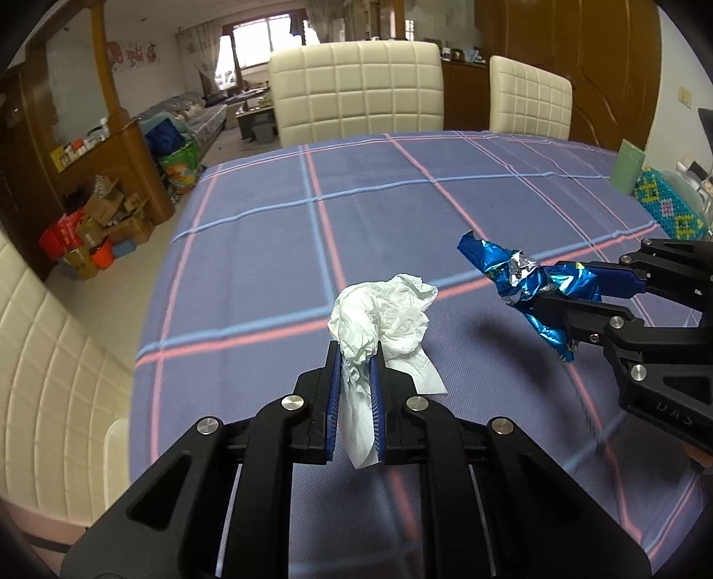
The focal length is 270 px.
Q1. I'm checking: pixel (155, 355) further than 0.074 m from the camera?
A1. Yes

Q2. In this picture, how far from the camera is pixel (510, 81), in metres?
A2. Approximately 0.527 m

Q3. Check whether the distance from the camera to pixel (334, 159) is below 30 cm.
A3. No

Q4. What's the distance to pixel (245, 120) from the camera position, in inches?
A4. Approximately 98.6 in

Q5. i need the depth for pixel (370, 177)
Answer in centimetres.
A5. Approximately 33.4 cm

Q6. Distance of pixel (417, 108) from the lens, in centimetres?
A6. Approximately 53.2 cm

